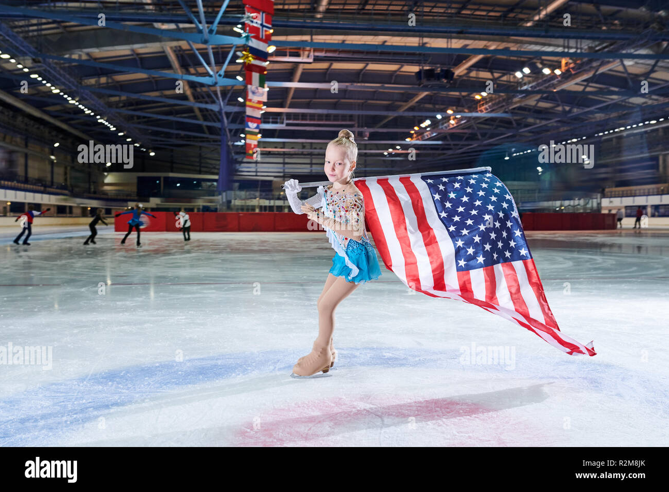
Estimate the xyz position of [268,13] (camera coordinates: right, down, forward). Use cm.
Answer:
(-162, -573, 1282)

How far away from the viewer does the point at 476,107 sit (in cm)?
3305

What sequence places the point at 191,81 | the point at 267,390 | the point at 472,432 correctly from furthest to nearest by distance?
the point at 191,81 > the point at 267,390 > the point at 472,432

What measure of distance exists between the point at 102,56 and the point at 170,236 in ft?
30.7

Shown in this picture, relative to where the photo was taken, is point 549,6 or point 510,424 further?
point 549,6

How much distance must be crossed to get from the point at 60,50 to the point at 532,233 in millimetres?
27206

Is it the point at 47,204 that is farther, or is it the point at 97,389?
the point at 47,204

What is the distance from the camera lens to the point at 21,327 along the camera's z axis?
4894mm

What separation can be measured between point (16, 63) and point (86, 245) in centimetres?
845

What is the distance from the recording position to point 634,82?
2675 centimetres

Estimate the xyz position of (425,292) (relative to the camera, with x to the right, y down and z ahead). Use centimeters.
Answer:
(62, 31, 353)

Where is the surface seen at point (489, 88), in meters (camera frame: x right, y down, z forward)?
(7.58, -7.71, 25.48)

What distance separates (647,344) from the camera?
4259 millimetres

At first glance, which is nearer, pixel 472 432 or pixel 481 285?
pixel 472 432

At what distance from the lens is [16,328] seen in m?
4.82

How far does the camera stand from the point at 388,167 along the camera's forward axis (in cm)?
5490

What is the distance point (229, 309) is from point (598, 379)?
390 centimetres

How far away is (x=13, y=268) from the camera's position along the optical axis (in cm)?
1051

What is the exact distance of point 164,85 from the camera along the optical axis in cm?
2892

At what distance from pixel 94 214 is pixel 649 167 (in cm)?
5231

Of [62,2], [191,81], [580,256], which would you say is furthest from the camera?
[191,81]

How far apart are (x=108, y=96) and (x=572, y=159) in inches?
1351

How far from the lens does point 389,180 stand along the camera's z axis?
11.7 ft
